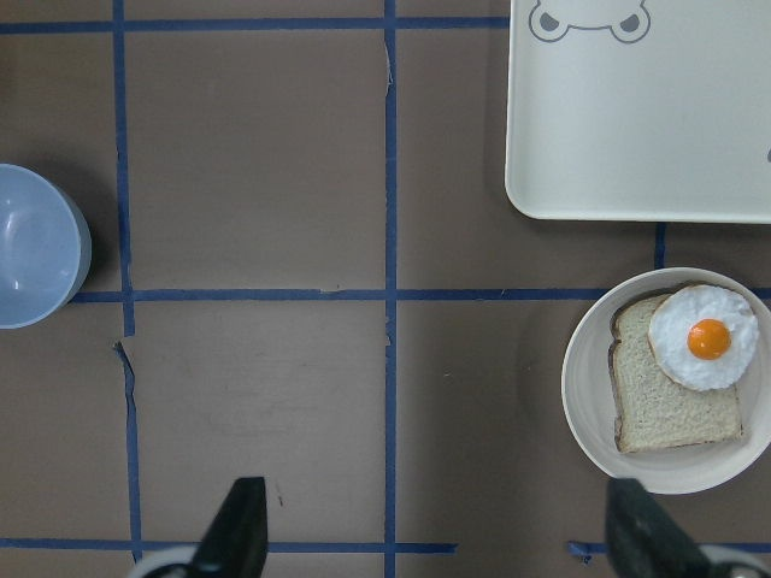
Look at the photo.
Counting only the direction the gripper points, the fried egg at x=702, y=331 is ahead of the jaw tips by 0.315 m.
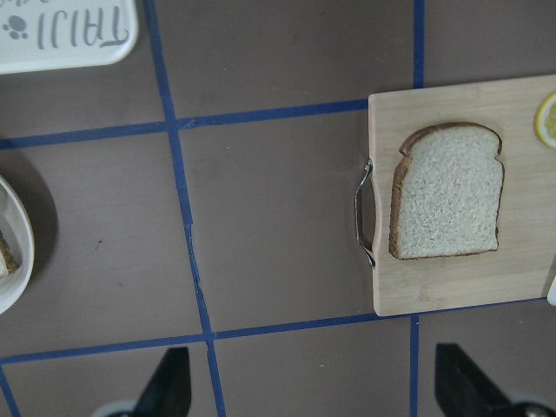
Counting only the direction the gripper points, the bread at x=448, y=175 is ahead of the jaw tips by 0.233 m.
